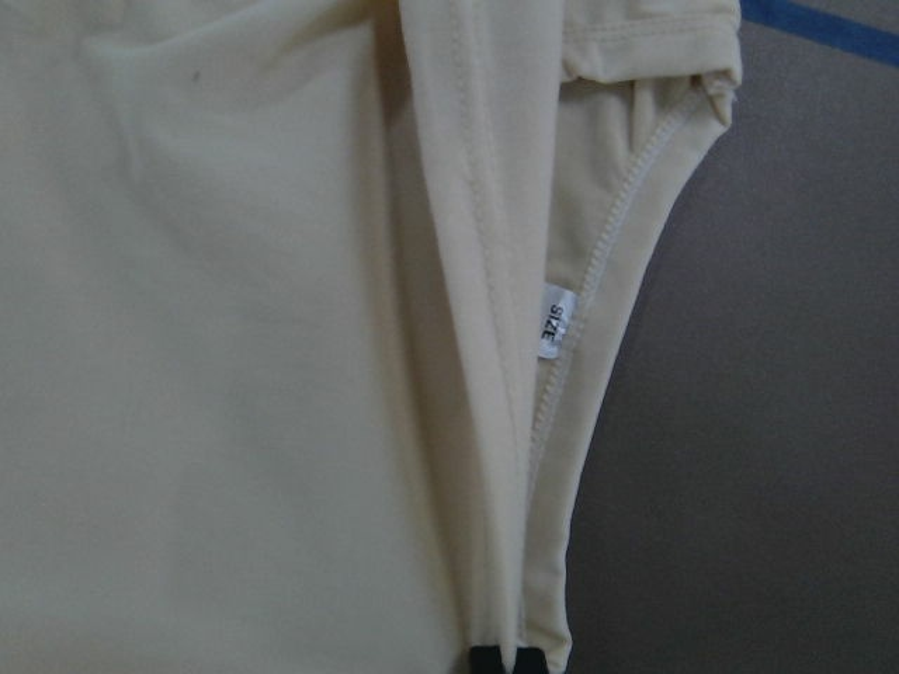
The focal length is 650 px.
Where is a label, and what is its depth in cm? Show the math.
Position in the image: (559, 302)
Edge pixels: (554, 358), (561, 288)
Apparent span = √((561 − 554)² + (358 − 288)²) = 70 px
Real span ≈ 2.0 cm
Distance = focal length × real span ÷ apparent span = 650 × 2.0 ÷ 70 = 18.6 cm
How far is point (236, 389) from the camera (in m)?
0.182
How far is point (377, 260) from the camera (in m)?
0.187
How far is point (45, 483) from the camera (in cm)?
17.6
